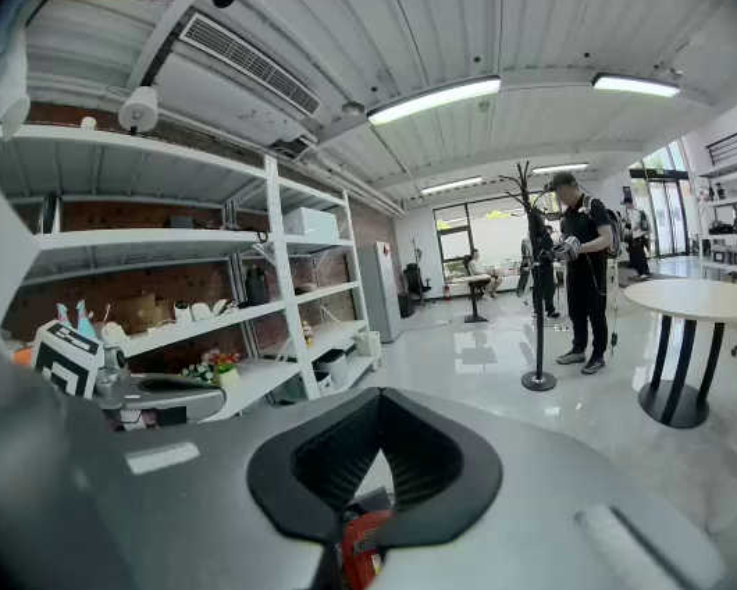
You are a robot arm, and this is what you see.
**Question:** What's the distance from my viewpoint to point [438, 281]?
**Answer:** about 524.1 cm

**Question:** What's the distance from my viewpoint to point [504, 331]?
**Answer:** about 249.7 cm

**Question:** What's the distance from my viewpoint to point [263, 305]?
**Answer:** about 111.4 cm

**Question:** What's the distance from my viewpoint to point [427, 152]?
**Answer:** about 288.2 cm

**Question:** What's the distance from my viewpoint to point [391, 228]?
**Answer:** about 537.2 cm

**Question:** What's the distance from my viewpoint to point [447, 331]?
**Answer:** about 299.6 cm

